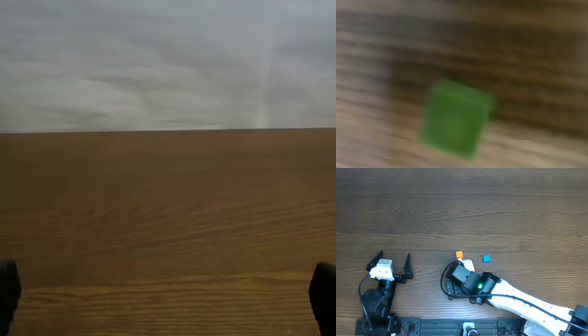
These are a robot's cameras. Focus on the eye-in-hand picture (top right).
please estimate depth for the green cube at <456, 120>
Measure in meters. about 0.144 meters
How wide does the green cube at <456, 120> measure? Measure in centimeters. about 2.6 centimeters
